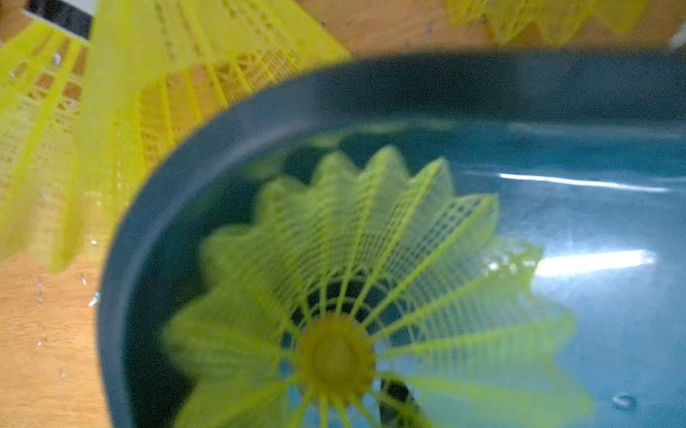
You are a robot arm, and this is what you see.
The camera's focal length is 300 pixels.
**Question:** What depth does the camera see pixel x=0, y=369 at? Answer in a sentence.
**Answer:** The camera is separated from pixel x=0, y=369 by 17.9 cm.

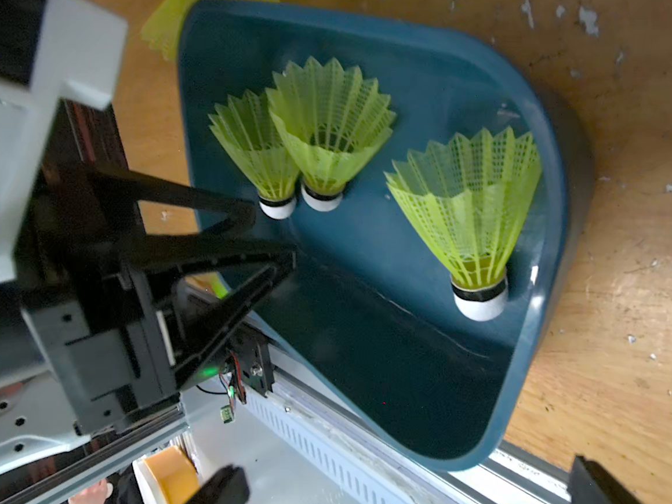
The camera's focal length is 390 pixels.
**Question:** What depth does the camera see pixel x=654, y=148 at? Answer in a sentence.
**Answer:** The camera is separated from pixel x=654, y=148 by 12.5 cm.

